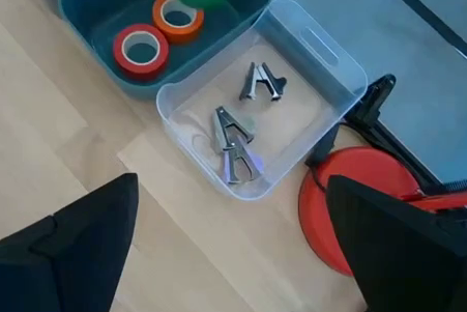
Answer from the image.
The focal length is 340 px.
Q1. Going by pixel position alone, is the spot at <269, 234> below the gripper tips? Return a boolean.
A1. true

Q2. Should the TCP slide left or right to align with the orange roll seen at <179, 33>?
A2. left

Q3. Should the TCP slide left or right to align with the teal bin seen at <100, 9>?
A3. left

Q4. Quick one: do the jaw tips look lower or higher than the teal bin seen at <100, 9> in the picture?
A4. lower

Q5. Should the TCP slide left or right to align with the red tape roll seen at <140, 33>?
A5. left

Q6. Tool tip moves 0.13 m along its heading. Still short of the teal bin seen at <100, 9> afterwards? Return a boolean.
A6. true

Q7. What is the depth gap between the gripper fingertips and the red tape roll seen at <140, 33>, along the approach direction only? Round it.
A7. approximately 12 in

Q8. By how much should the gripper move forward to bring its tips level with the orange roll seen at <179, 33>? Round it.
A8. approximately 12 in

